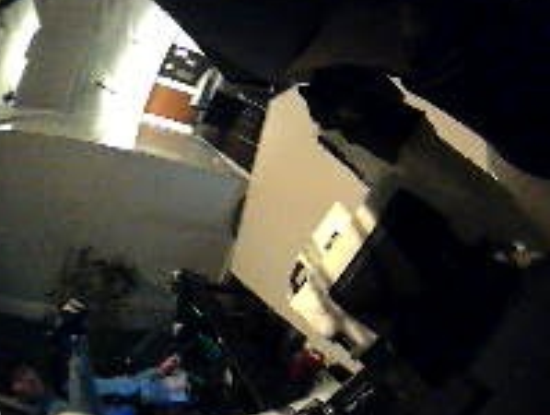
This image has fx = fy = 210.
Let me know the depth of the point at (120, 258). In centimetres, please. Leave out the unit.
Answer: 161.5
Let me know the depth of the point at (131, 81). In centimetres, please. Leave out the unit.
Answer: 338.5
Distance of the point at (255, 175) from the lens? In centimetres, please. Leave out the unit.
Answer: 98.3
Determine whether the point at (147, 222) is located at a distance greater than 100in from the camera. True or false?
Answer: false
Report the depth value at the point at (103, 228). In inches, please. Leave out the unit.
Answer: 57.9
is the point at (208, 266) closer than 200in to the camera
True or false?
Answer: true
